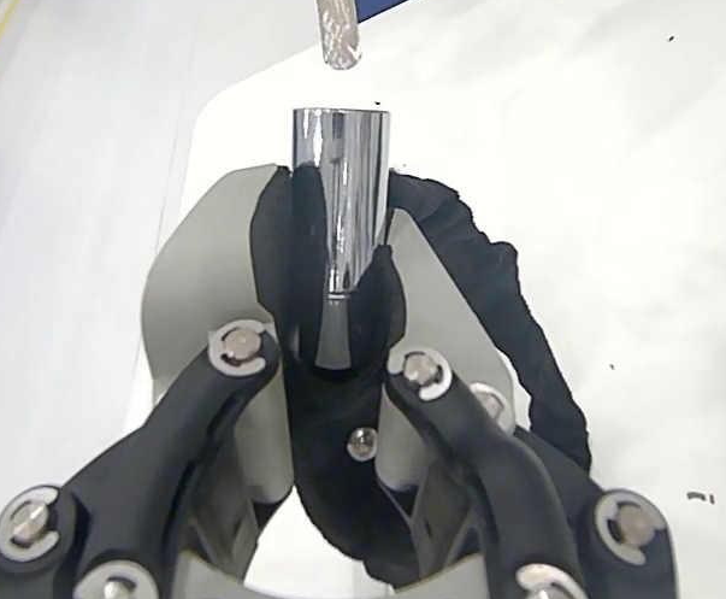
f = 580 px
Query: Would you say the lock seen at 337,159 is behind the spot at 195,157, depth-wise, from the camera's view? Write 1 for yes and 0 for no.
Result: 0
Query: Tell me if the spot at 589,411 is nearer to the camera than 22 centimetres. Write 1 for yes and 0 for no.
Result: 0
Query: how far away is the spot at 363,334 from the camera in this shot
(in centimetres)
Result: 11.2 centimetres.
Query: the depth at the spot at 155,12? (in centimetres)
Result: 234.2 centimetres.
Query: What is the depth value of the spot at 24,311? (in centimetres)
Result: 178.7 centimetres.
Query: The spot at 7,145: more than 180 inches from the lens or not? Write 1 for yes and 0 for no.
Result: 0
